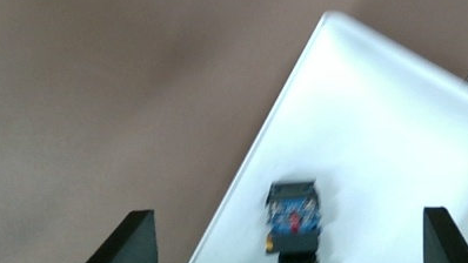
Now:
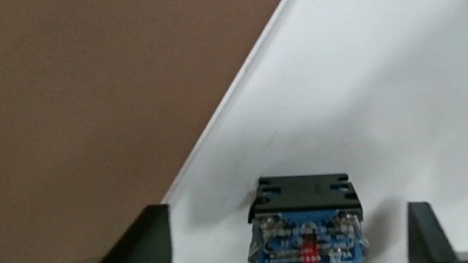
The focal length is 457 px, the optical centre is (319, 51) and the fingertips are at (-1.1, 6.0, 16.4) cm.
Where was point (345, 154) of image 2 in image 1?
[311, 171]
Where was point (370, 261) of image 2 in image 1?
[329, 227]
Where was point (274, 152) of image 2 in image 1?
[278, 170]
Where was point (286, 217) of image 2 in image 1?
[283, 202]
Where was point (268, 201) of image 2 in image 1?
[275, 194]
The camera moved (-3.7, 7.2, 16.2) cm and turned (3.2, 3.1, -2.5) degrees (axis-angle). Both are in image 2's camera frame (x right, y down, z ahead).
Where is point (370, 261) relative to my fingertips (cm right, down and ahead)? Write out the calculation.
In image 1: (329, 227)
Lens distortion: small
Corrected for the turn = (329, 227) rotated by (-3.2, -3.1, 2.5) degrees = (296, 257)
Parallax in x = 296 − 370 = -74 px
Pixels from centre = 296 − 319 = -23 px
Depth = (focal length × move right − pixels from centre × move ahead) / parallax = (457 × (-3.7) − (-23) × 16.2) / (-74) = (-1690.9 − (-372.6)) / (-74) = -1318.3 / (-74) = 17.8 cm
Right of the camera = (x − centre x) × depth / focal length = (370 − 319) × 17.8 / 457 = 2.0 cm
Down from the camera = (y − centre y) × depth / focal length = (261 − 51) × 17.8 / 457 = 8.2 cm
Offset = (right, down, depth) − fingertips = (2.0, 8.2, 17.8) − (-1.1, 6.0, 16.4) = (3.1, 2.2, 1.4) cm
Is that point where the fingertips would close? no
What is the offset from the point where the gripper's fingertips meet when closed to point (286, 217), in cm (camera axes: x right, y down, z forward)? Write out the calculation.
In image 1: (283, 202)
Lens distortion: small
Corrected for the turn = (283, 202) rotated by (-3.2, -3.1, 2.5) degrees = (250, 230)
Parallax in x = 250 − 286 = -36 px
Pixels from centre = 250 − 319 = -69 px
Depth = (focal length × move right − pixels from centre × move ahead) / parallax = (457 × (-3.7) − (-69) × 16.2) / (-36) = (-1690.9 − (-1117.8)) / (-36) = -573.1 / (-36) = 15.9 cm
Right of the camera = (x − centre x) × depth / focal length = (286 − 319) × 15.9 / 457 = -1.1 cm
Down from the camera = (y − centre y) × depth / focal length = (217 − 51) × 15.9 / 457 = 5.8 cm
Offset = (right, down, depth) − fingertips = (-1.1, 5.8, 15.9) − (-1.1, 6.0, 16.4) = (0.0, -0.2, -0.5) cm
Is that point where the fingertips would close? yes
